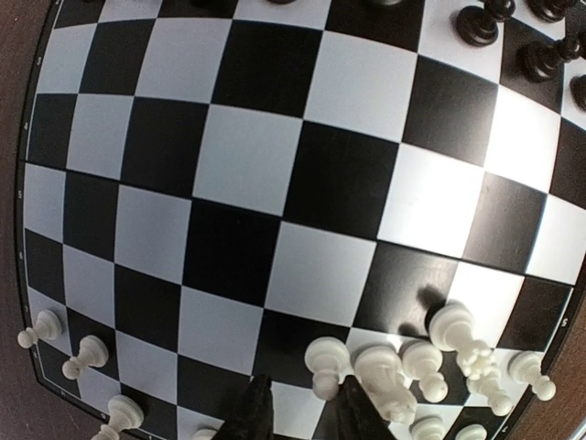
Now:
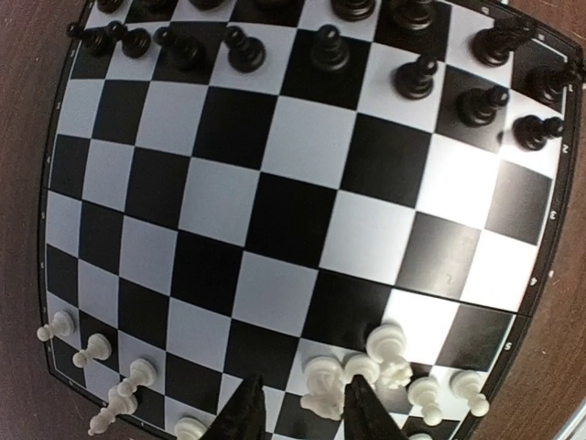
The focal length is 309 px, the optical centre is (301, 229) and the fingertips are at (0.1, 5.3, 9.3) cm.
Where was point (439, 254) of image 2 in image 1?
[506, 221]
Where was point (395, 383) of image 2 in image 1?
[476, 373]
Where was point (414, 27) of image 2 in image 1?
out of view
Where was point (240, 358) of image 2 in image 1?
[273, 357]
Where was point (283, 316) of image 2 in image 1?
[330, 302]
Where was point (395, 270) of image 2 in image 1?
[462, 241]
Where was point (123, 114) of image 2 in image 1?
[119, 60]
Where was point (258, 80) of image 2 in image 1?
[297, 12]
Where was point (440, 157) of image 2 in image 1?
[506, 112]
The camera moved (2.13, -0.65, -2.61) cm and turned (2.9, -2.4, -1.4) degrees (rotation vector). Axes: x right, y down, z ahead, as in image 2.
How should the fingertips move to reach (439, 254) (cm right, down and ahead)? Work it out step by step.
In image 1: (506, 221)
Lens distortion: too large to triangulate
Depth ~ 11.6 cm
Right of the camera ~ 5.6 cm
Down from the camera ~ 1.0 cm
Offset = (right, down, depth) - fingertips = (5.6, 1.0, 11.6) - (0.1, 5.3, 9.3) = (5.5, -4.3, 2.3) cm
Between the fingers? no
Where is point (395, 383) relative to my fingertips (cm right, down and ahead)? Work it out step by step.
In image 1: (476, 373)
Lens distortion: too large to triangulate
Depth ~ 9.8 cm
Right of the camera ~ 3.4 cm
Down from the camera ~ 5.5 cm
Offset = (right, down, depth) - fingertips = (3.4, 5.5, 9.8) - (0.1, 5.3, 9.3) = (3.3, 0.2, 0.5) cm
Between the fingers? maybe
